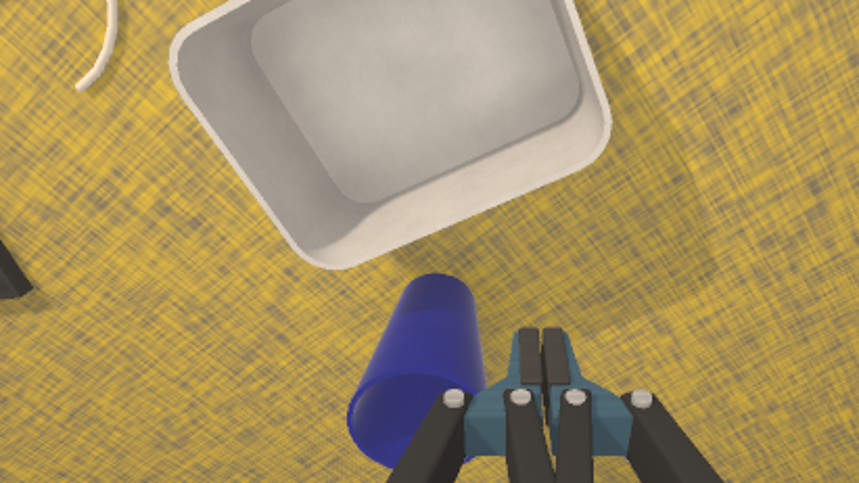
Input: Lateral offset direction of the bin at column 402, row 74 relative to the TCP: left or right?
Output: left
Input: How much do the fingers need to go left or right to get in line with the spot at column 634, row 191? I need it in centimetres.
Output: right: 7.1 centimetres
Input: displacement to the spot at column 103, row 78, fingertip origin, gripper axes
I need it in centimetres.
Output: left: 23.1 centimetres / up: 3.8 centimetres / forward: 19.4 centimetres
